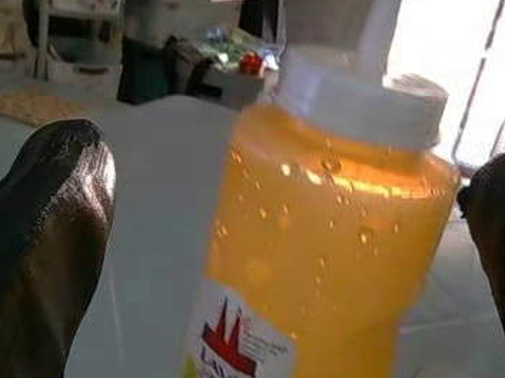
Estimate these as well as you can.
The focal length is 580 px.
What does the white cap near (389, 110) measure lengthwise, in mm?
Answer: 35 mm
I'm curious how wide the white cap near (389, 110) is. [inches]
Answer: 0.5 in
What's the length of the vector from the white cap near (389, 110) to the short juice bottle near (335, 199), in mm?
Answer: 21 mm
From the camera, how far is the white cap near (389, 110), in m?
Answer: 0.115 m
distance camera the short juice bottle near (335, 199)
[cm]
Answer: 11.5 cm
